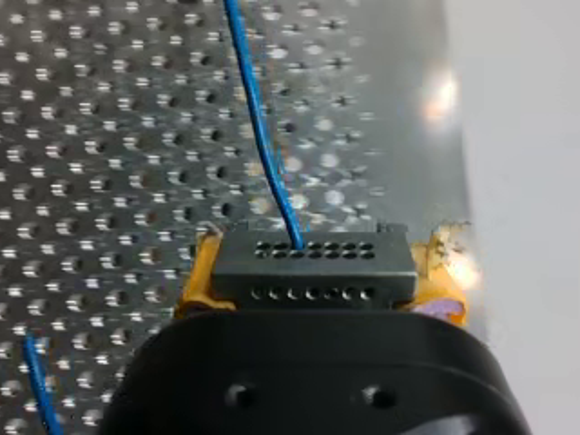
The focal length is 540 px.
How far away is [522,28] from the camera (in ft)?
0.956

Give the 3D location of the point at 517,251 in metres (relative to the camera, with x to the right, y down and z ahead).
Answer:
(0.122, 0.018, 0.288)

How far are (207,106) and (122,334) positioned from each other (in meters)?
0.128

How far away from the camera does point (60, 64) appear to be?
29.0cm

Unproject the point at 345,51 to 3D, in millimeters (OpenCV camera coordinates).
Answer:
(30, -89, 290)

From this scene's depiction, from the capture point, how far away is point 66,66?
290mm

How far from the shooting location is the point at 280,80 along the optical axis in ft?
0.950

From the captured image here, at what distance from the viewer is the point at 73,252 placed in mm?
288

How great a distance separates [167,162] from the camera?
0.289m

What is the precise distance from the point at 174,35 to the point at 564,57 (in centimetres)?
21.0

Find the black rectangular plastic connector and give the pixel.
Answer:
(310, 270)

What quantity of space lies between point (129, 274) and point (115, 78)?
4.04 inches

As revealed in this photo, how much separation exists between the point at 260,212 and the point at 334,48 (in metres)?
0.097

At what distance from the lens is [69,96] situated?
0.289 metres

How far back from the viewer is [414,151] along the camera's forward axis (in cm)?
28.9
